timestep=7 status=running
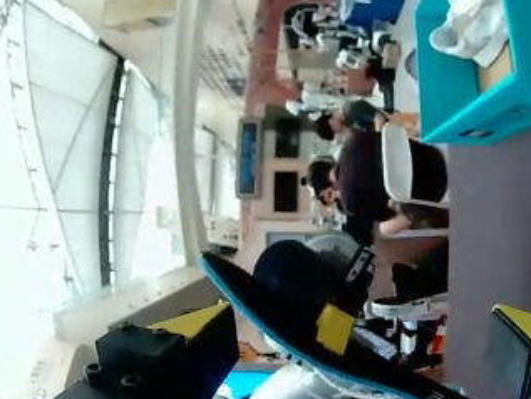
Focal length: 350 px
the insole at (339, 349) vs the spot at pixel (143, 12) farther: spot at pixel (143, 12)
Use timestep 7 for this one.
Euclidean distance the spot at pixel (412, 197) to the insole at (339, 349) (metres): 1.59
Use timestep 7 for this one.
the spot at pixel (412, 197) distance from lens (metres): 1.66
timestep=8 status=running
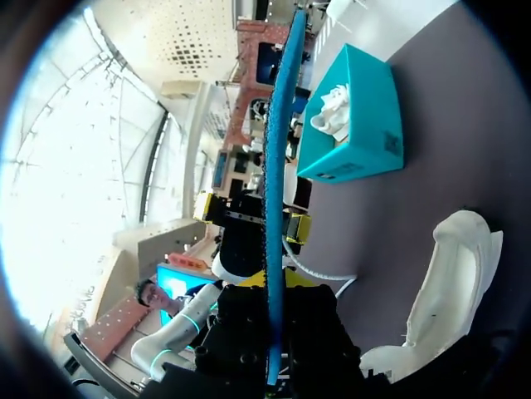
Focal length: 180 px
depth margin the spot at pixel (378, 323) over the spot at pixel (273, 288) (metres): 0.18
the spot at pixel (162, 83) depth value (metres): 5.11
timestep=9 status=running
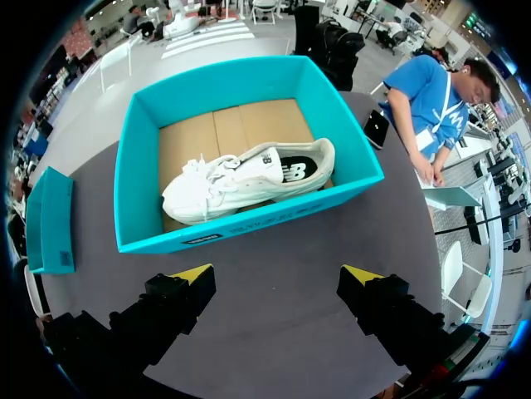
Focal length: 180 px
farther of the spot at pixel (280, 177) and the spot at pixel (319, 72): spot at pixel (319, 72)
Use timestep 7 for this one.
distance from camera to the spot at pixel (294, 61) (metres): 5.97
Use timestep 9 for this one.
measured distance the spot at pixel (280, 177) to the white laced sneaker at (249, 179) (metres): 0.04
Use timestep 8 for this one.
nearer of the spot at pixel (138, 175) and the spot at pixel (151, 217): spot at pixel (138, 175)
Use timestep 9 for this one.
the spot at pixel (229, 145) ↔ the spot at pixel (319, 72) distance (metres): 0.24
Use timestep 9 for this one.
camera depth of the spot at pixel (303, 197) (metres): 0.19
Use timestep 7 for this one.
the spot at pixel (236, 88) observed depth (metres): 7.42
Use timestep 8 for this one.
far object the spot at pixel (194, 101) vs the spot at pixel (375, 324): spot at pixel (194, 101)
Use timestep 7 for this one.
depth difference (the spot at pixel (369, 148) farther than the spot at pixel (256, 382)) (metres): 0.35
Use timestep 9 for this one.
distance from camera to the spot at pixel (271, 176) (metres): 0.22
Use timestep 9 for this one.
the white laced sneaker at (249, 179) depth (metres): 0.21
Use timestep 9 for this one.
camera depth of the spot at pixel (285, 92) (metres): 0.37
